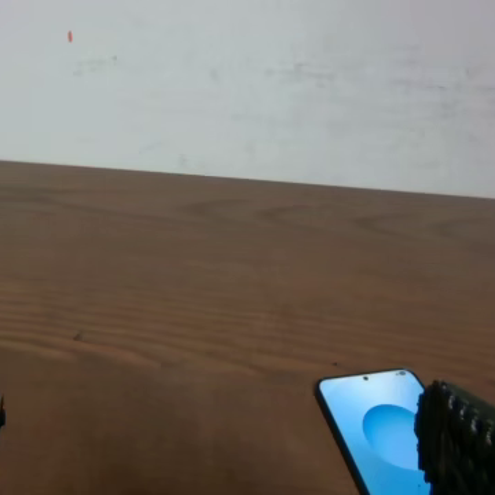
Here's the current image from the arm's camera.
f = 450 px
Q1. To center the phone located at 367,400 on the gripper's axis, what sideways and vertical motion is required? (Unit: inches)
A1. Right by 4.2in, down by 5.9in.

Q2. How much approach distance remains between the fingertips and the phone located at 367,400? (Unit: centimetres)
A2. 15.2cm.

